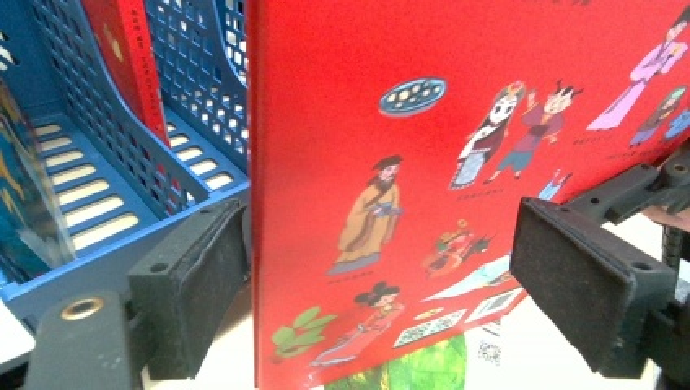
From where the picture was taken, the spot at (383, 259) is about 12.0 cm away.
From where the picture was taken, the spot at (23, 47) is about 28.7 cm away.
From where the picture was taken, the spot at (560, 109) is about 10.3 cm away.
